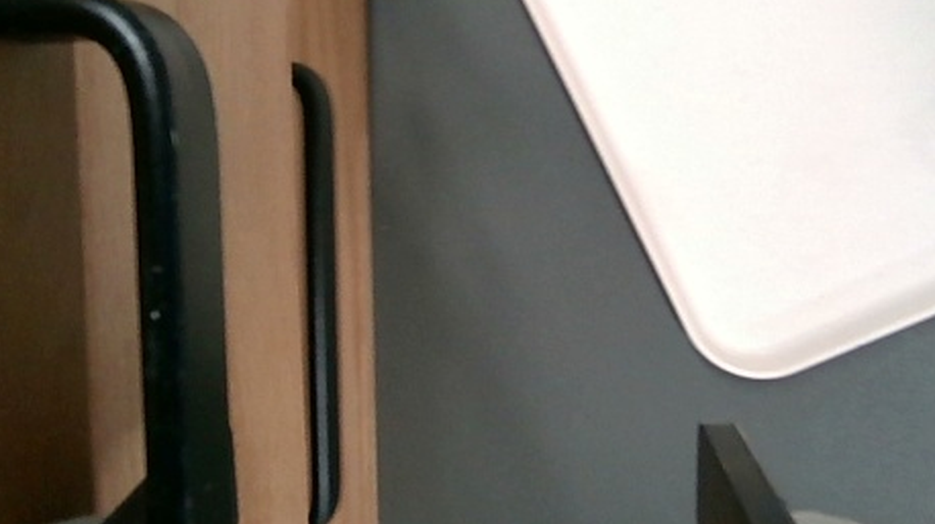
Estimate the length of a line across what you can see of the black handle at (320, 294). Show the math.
Real size ≈ 15.9 cm
Edge pixels: (312, 69), (328, 517)
Size in the image = √((328 − 312)² + (517 − 69)²) = 448 px
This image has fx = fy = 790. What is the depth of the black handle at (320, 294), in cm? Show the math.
Depth = focal length × real size ÷ size in the image = 790 × 15.9 ÷ 448 = 28.0 cm
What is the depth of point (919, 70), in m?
0.346
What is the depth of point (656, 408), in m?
0.382
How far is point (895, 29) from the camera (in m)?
0.347
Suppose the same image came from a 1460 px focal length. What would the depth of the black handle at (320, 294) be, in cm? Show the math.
Depth = focal length × real size ÷ size in the image = 1460 × 15.9 ÷ 448 = 51.8 cm
